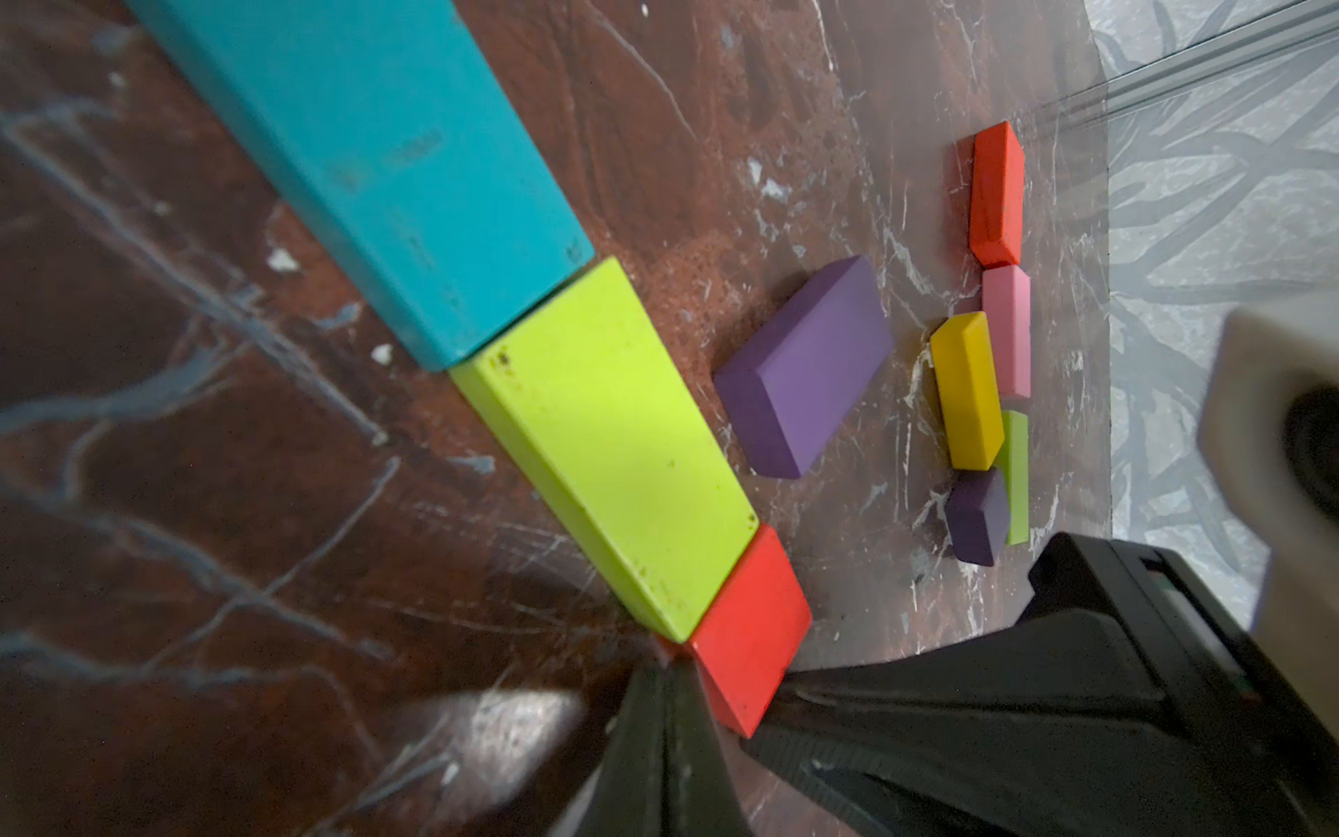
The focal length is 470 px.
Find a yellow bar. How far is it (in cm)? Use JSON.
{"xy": [574, 388], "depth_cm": 7.2}
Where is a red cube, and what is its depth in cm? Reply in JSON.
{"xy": [746, 637], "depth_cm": 9.6}
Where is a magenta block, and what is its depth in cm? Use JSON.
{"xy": [792, 381], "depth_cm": 10.9}
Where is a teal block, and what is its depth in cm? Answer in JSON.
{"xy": [356, 91], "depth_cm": 5.5}
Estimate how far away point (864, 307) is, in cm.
13.2
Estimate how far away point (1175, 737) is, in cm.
8.3
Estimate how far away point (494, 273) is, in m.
0.07
